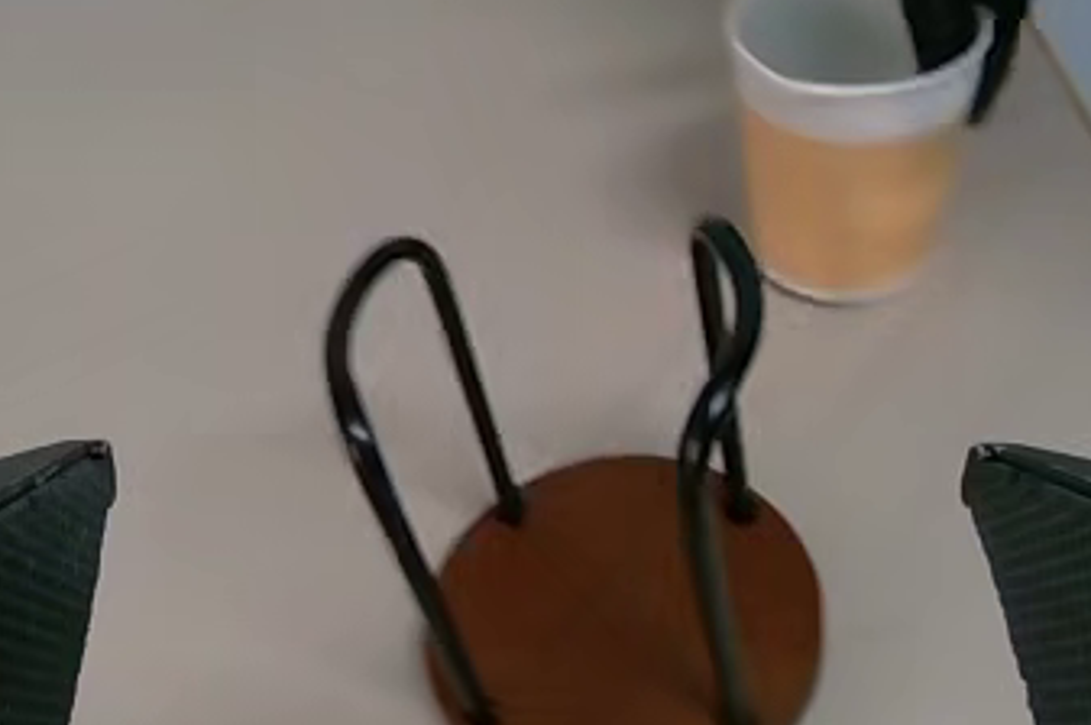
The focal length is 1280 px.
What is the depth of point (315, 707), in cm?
34.2
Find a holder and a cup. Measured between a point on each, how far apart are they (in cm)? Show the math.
Holder: at (626, 626), depth ≈ 33.1 cm
Cup: at (856, 131), depth ≈ 34.1 cm
Gap across the image ≈ 14.6 cm
Depth gap = 34.1 - 33.1 = 1.0 cm
Total distance = sqrt(gap across the image^2 + depth gap^2) = sqrt(14.6^2 + 1.0^2) = 14.6 cm
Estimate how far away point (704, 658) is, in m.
0.32
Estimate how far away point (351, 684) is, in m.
0.34
